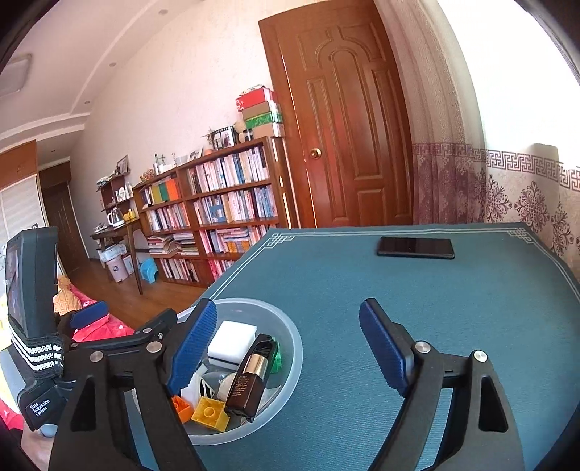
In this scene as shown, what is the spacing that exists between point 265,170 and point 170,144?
3.583 feet

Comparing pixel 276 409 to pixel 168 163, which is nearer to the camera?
pixel 276 409

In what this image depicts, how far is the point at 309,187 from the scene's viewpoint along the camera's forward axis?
142.0cm

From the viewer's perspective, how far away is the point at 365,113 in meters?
1.100

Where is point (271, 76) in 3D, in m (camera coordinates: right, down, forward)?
(-0.097, -1.102, 1.185)

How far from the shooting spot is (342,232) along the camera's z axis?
55.9 centimetres

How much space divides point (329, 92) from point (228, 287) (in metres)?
1.263

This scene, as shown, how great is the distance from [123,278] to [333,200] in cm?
278.9

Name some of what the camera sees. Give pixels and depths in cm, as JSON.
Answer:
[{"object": "blue table", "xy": [453, 308], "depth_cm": 23.8}, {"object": "dark brown bottle", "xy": [250, 380], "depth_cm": 15.3}, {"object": "black phone", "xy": [415, 248], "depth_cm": 39.2}]

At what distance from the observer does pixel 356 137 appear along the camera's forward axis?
117.9 cm

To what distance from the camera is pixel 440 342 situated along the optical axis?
0.658ft

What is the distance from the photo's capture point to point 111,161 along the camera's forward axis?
220.5 cm

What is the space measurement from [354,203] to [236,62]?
1.353 metres

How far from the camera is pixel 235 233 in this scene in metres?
1.612

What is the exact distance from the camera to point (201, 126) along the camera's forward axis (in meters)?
1.525

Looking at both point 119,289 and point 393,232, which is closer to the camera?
point 393,232

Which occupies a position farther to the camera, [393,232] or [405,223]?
[405,223]

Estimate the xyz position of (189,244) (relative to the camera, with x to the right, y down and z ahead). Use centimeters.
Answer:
(-83.9, 2.5, 181.3)
